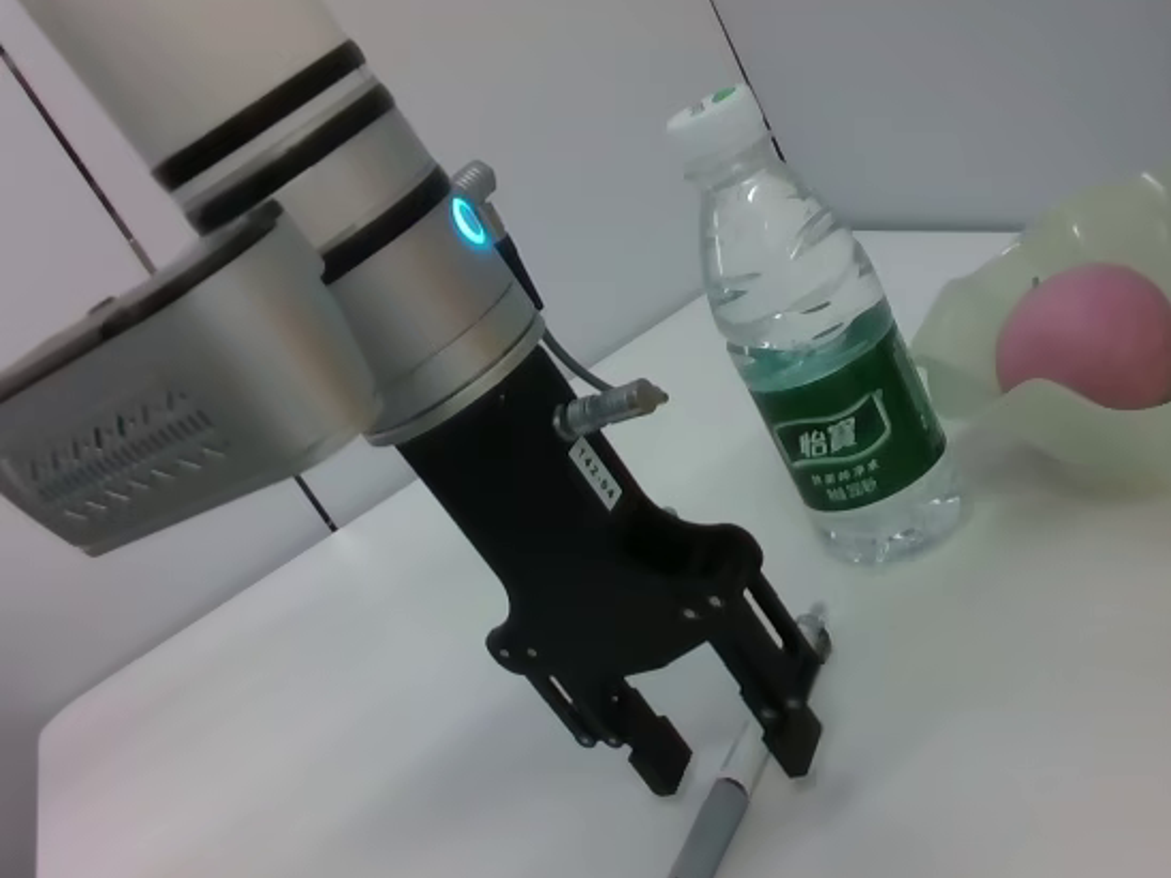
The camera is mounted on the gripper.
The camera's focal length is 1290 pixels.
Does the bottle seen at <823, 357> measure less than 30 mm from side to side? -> no
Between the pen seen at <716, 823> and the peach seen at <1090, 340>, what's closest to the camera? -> pen
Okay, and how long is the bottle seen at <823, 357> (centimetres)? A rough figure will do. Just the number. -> 18
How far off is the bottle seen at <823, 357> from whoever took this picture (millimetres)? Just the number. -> 450
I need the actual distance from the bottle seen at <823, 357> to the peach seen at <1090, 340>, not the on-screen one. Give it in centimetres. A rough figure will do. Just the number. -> 10
